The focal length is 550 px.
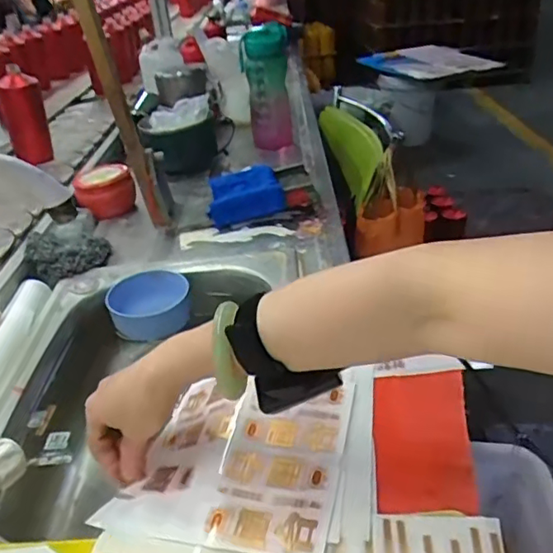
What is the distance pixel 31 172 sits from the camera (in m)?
0.465

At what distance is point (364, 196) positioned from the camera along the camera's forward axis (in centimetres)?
107.7

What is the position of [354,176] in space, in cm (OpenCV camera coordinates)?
(16.7, -21.5, 118.3)

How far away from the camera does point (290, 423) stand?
51.7 centimetres

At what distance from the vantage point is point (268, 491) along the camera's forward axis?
0.448m

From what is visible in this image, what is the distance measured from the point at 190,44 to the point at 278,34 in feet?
1.551

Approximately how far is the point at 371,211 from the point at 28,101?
753 millimetres

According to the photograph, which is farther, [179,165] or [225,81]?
[225,81]

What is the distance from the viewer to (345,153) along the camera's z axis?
4.025ft

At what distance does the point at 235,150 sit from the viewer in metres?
1.419

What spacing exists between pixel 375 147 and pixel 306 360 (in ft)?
2.624

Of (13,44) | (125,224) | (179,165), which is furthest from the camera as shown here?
(13,44)

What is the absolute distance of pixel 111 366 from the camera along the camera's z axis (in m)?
0.772

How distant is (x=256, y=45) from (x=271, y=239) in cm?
50.2

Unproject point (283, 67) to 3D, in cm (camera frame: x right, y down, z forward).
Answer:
(1.5, -43.8, 115.6)

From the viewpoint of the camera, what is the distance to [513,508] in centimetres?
96.8

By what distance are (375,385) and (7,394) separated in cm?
40.1

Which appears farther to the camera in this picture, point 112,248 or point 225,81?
point 225,81

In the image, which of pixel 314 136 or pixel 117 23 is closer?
pixel 314 136

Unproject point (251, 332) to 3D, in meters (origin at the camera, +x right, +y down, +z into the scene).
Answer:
(-0.018, 0.040, 0.393)

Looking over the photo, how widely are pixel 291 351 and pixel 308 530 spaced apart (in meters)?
0.139

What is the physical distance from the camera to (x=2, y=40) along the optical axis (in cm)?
175.9

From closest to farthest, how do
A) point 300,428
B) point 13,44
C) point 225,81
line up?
point 300,428
point 225,81
point 13,44
